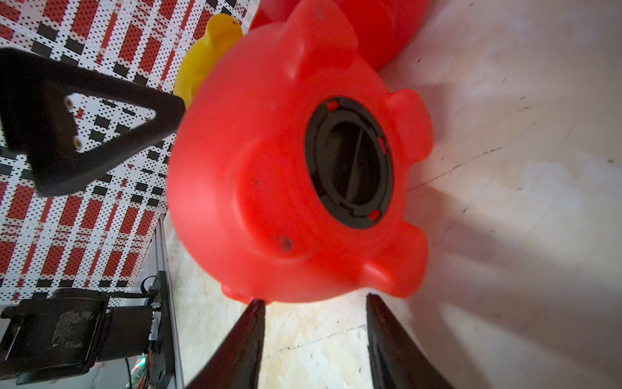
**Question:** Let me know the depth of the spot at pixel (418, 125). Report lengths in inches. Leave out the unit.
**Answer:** 3.8

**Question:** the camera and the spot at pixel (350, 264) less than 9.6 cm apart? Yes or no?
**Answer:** Yes.

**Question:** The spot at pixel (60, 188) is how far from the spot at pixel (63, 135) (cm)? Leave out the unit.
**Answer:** 2.6

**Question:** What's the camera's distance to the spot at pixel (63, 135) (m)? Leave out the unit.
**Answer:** 0.112

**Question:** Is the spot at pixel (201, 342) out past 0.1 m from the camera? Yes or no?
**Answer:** Yes.

